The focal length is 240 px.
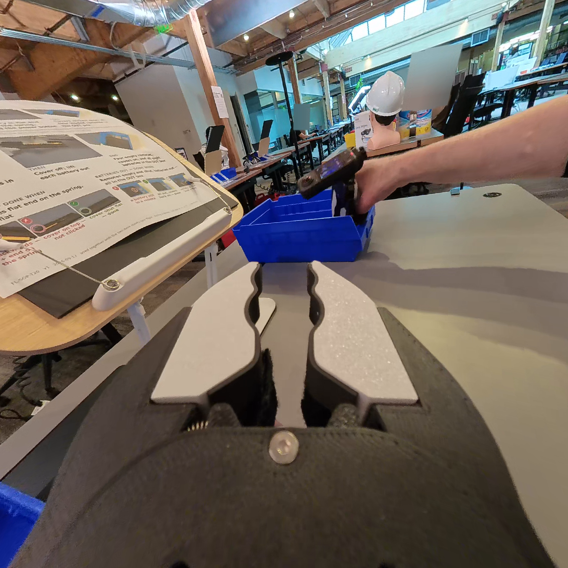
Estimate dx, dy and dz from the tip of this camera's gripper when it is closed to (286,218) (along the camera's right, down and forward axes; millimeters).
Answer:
(6, -182, 559)

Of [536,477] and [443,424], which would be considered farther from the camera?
[536,477]

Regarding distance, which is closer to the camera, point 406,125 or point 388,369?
point 388,369

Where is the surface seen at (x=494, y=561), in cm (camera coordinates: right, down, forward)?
(3.2, 4.2, 3.6)

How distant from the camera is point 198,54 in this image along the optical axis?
362.7 centimetres

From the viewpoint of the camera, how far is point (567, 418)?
198 mm

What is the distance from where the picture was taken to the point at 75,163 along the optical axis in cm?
27.6

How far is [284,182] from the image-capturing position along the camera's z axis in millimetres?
4524

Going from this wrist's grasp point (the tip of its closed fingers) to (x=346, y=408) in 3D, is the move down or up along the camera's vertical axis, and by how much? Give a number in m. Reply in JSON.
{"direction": "down", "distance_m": 0.041}

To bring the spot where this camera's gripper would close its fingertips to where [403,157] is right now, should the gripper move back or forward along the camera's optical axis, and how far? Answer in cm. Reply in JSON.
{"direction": "forward", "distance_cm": 27.6}

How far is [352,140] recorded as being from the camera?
78.93 inches

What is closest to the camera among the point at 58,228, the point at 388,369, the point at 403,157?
the point at 388,369

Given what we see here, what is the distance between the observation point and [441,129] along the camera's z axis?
1.824 meters

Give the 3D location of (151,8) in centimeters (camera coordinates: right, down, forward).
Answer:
(-171.7, -357.3, 309.0)

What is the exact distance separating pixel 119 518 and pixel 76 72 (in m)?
7.074

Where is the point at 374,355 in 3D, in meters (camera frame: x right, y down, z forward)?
(0.028, 0.022, 0.073)

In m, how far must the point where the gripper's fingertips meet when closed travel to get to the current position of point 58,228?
0.235

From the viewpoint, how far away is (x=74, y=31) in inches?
151.96

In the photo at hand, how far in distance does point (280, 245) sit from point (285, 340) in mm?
245

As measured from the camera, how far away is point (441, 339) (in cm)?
28.8

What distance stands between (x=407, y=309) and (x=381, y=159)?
11.18 inches

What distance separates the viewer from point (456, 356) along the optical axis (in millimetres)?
266

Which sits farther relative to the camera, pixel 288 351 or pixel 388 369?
pixel 288 351

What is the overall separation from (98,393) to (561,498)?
50.4cm

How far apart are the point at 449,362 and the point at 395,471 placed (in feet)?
0.899

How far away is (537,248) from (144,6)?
4882 millimetres

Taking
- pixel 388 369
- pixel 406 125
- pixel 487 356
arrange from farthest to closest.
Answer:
pixel 406 125 → pixel 487 356 → pixel 388 369
